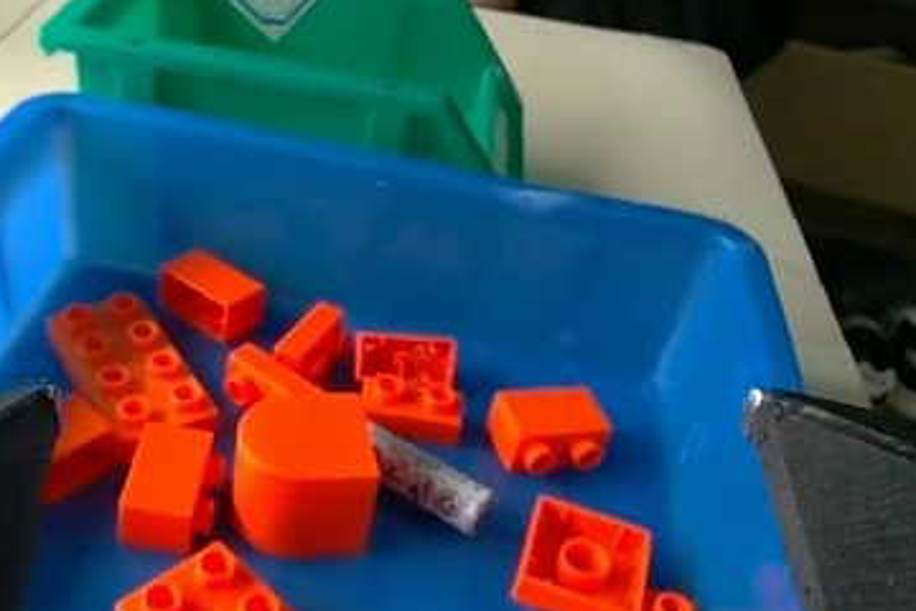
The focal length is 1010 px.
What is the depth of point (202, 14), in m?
0.427
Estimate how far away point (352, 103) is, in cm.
32.2
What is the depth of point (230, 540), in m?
0.252
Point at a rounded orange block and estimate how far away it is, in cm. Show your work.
Location: (306, 474)
Edge pixels: (306, 395), (306, 556)
Apparent span = 556 − 395 = 161 px
Real span ≈ 4.0 cm
Distance = focal length × real span / apparent span = 1010 × 4.0 / 161 = 25.1 cm
